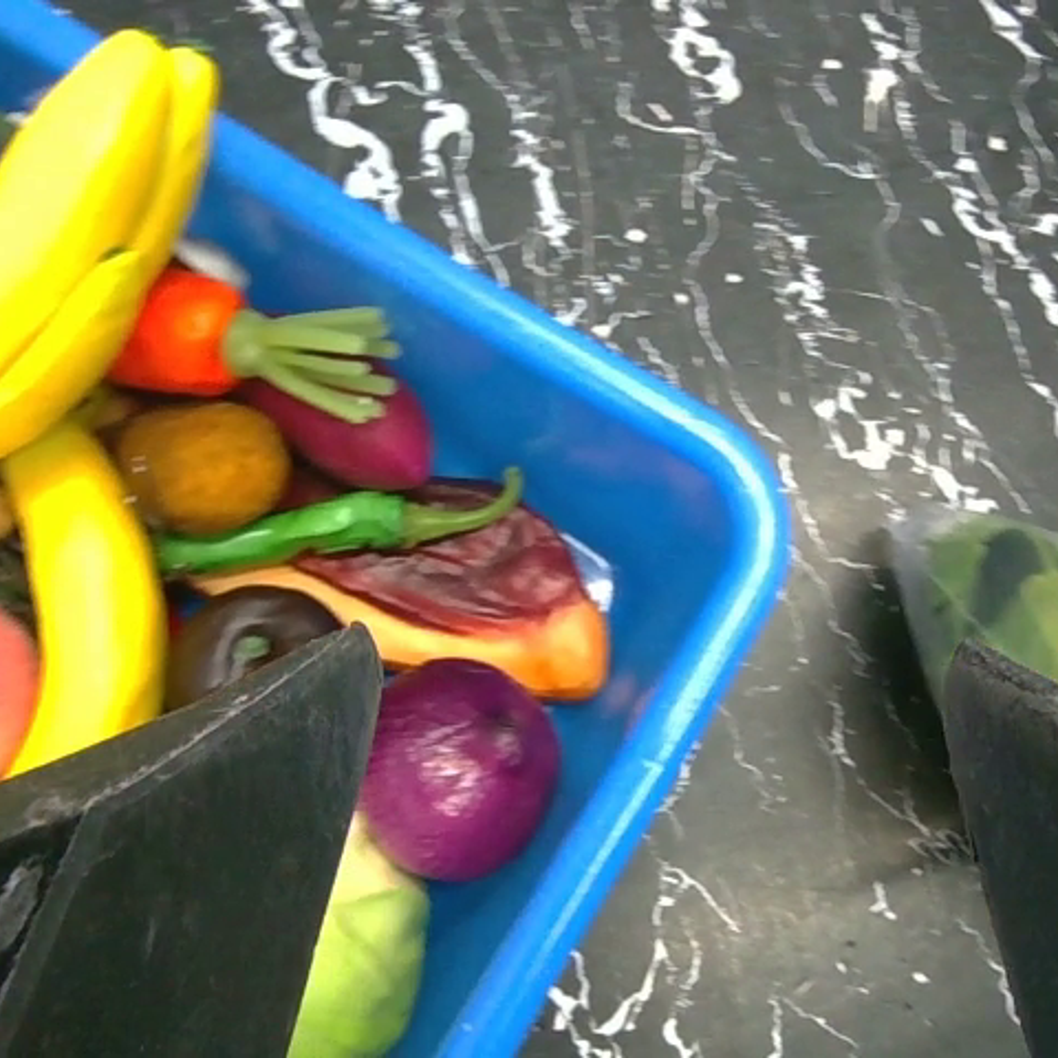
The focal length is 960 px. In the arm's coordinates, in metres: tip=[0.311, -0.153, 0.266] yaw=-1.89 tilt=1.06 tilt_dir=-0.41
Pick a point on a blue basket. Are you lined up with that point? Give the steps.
Blue basket: at (649, 479)
Spot straight below the gripper: (581, 689)
Error right in the image ≈ 0.018 m
Error up in the image ≈ 0.068 m
Image right, in the arm's axes = (cos(yaw), sin(yaw)) = (cos(-1.89), sin(-1.89)) = (-0.314, -0.949)
Image up, in the arm's axes = (-sin(yaw), cos(yaw)) = (0.949, -0.314)
Move = error right × image right + error up × image up = 0.018 × (-0.314, -0.949) + 0.068 × (0.949, -0.314) = (0.059, -0.038) m
Target = tip + move = (0.311, -0.153) + (0.059, -0.038) = (0.370, -0.191) m
Length of the move = √(0.059² + (-0.038)²) = 0.070 m
Lined up (within 0.02 m)? 0.070 ≥ 0.02, so no
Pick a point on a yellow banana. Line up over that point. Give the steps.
Yellow banana: at (98, 596)
Spot straight below the gripper: (581, 689)
Error right in the image ≈ -0.155 m
Error up in the image ≈ 0.026 m
Image right, in the arm's axes = (cos(yaw), sin(yaw)) = (cos(-1.89), sin(-1.89)) = (-0.314, -0.949)
Image up, in the arm's axes = (-sin(yaw), cos(yaw)) = (0.949, -0.314)
Move = error right × image right + error up × image up = -0.155 × (-0.314, -0.949) + 0.026 × (0.949, -0.314) = (0.073, 0.139) m
Target = tip + move = (0.311, -0.153) + (0.073, 0.139) = (0.384, -0.014) m
Length of the move = √(0.073² + 0.139²) = 0.157 m
Lined up before moving (within 0.02 m)? 0.157 ≥ 0.02, so no
